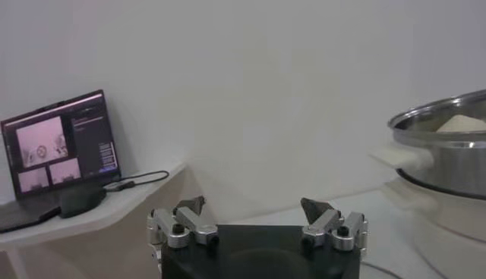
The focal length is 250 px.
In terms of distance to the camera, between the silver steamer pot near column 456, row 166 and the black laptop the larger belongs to the black laptop.
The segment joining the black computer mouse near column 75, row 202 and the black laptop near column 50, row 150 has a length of 39.7 cm.
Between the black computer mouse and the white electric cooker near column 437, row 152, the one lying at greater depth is the black computer mouse.
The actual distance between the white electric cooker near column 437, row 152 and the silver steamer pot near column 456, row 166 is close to 2.3 cm.
